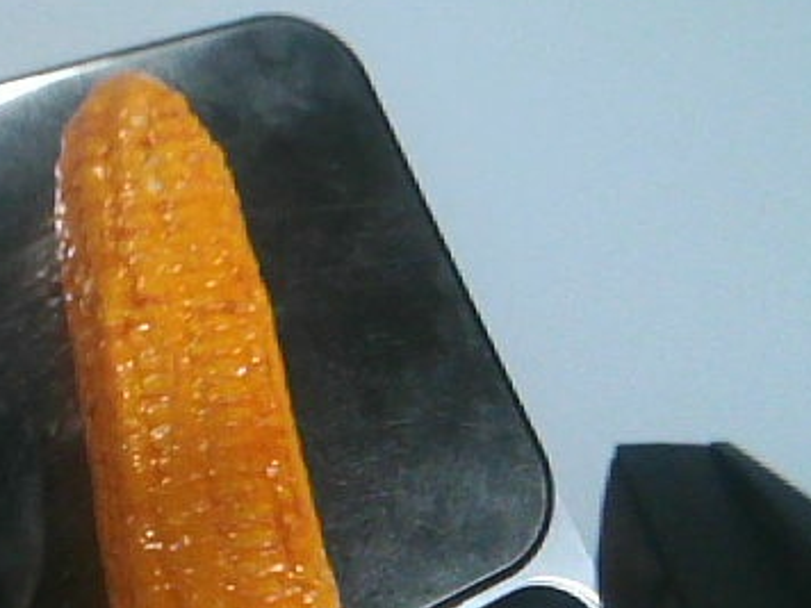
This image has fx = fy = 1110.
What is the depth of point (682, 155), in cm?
34.1
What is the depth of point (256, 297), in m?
0.207
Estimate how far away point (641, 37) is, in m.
0.352
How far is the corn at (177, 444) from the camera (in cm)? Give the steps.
Actual size ~ 3.7 cm
Edge pixels: (91, 466), (292, 417)
Size in pixels = sqrt((292 - 91)**2 + (466 - 417)**2) = 207 px
Distance from the camera = focal length * actual size / size in pixels = 1110 * 3.7 / 207 = 19.8 cm
